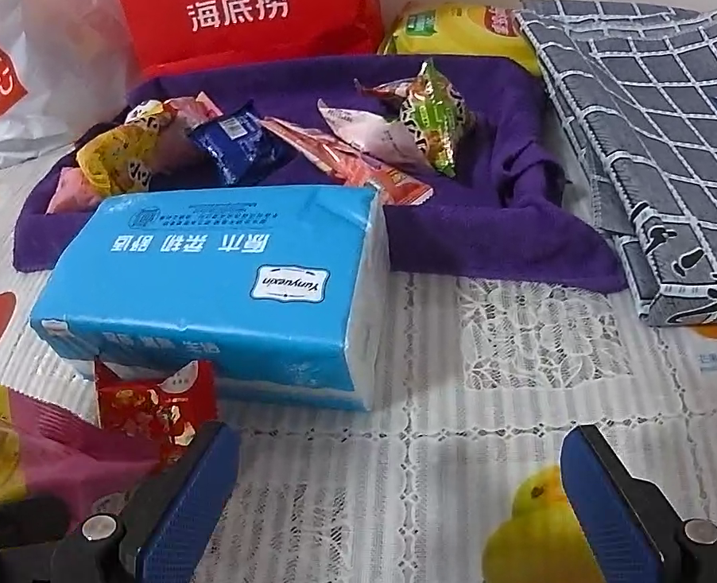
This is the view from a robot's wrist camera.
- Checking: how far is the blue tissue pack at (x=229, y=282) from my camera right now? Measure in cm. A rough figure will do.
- 18 centimetres
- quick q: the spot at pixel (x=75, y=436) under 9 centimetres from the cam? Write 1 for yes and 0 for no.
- 0
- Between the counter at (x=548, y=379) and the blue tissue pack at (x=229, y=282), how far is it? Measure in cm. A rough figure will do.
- 14 centimetres
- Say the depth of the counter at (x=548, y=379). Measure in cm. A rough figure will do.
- 20 centimetres
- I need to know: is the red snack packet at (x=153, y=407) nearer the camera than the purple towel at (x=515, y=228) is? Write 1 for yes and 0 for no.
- 1
